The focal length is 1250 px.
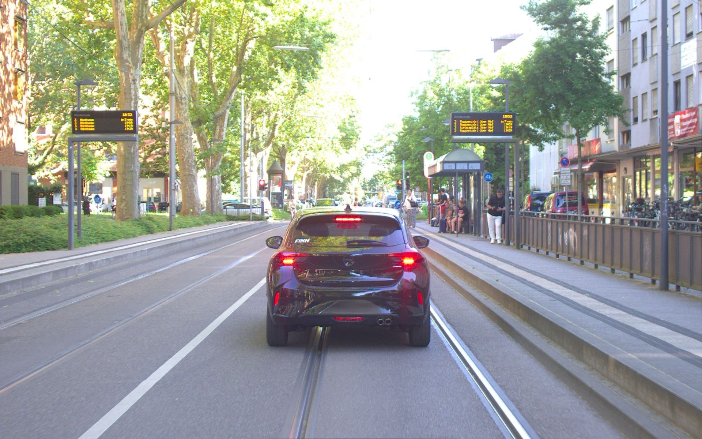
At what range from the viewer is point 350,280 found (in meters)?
12.1

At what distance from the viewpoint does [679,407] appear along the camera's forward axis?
7559 mm

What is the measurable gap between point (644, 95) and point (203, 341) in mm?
50289

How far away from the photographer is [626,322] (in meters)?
12.2

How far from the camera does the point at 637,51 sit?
61.6 metres

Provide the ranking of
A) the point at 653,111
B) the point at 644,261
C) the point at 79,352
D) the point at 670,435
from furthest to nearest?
1. the point at 653,111
2. the point at 644,261
3. the point at 79,352
4. the point at 670,435

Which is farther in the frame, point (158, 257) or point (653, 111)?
point (653, 111)

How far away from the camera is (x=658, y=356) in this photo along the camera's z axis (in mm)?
9602

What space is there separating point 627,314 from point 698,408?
609 centimetres

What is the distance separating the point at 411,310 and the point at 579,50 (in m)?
41.0

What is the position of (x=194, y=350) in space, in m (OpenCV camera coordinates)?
(-1.53, 1.34, 12.49)

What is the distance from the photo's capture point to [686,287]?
18117 mm

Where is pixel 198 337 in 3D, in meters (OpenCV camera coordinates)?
(-1.64, 1.33, 13.73)

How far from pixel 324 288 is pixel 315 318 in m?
0.32

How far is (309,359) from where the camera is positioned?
12.1 m

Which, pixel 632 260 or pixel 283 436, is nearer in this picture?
pixel 283 436

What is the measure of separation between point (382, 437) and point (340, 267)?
4128mm

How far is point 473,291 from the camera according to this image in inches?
768

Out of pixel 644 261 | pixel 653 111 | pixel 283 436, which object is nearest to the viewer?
pixel 283 436

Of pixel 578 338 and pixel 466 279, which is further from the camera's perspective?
pixel 466 279

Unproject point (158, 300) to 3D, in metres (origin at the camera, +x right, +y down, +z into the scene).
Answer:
(-2.86, 1.28, 18.83)

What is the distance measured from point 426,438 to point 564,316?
516 cm

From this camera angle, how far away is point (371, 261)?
40.1 feet
